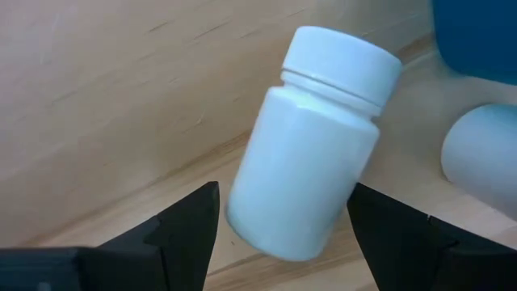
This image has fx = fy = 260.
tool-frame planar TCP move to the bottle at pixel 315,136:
0.2 in to the right, 1.3 in up
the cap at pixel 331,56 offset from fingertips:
0.3 in to the right, 2.2 in up, 0.9 in back
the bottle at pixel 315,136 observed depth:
2.8 in
